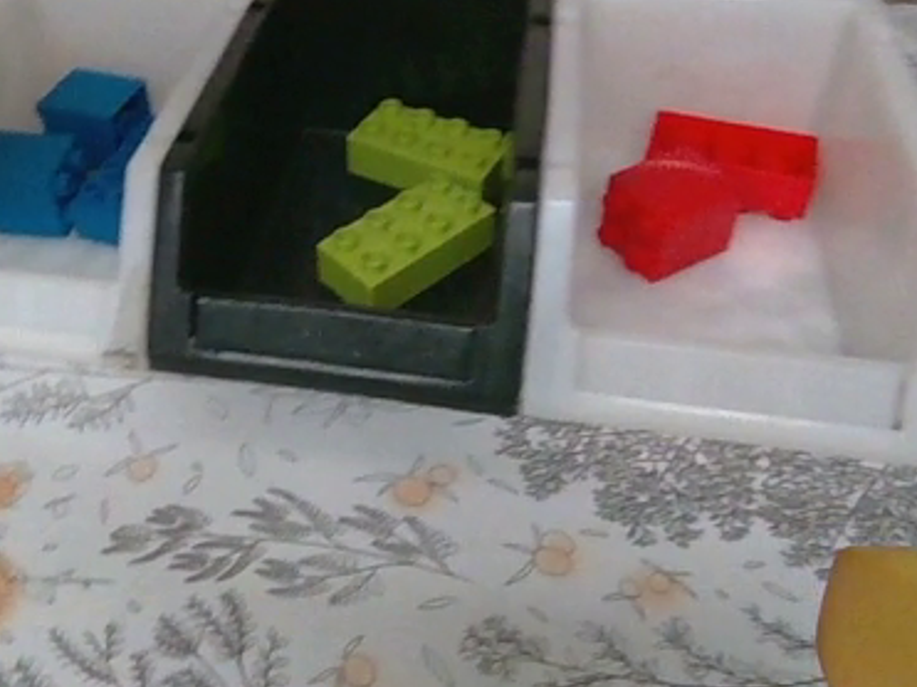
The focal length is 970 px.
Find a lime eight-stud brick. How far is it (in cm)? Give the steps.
Position in the image: (431, 228)
Opposite edges: (332, 289), (483, 200)
Size in the image = √((483 − 332)² + (289 − 200)²) = 175 px
Actual size ≈ 6.7 cm
Distance from the camera = focal length × actual size ÷ size in the image = 970 × 6.7 ÷ 175 = 37.1 cm
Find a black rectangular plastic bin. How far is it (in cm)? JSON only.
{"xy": [255, 184], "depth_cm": 38.5}
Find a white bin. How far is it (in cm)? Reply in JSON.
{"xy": [853, 300], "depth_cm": 32.9}
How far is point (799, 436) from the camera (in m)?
0.28
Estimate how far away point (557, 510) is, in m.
0.30
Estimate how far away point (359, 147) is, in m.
0.41
